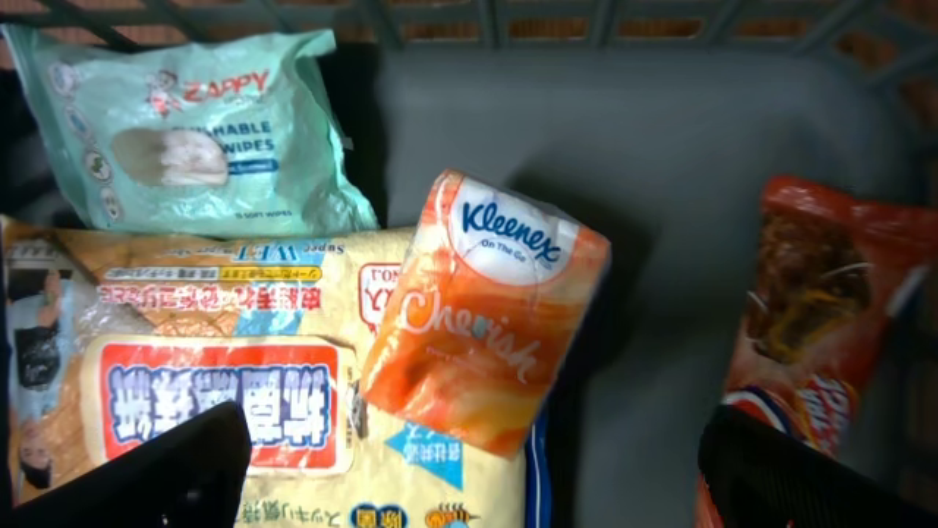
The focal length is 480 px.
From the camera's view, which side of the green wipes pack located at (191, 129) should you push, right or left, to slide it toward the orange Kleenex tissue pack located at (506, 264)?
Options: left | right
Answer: left
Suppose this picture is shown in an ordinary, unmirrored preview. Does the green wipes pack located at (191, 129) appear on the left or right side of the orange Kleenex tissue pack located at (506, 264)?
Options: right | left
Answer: left
